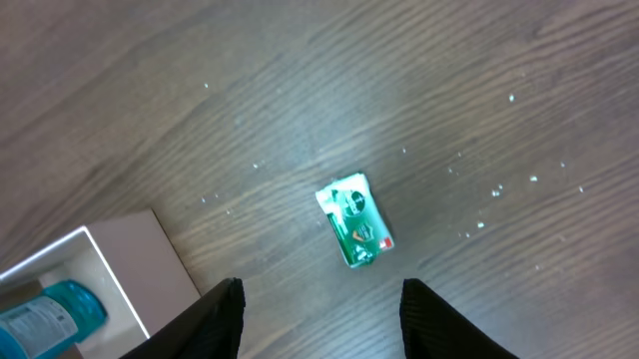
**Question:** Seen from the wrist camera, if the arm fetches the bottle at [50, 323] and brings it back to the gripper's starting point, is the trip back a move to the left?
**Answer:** No.

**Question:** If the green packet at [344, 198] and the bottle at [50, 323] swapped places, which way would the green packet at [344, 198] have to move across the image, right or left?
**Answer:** Left.

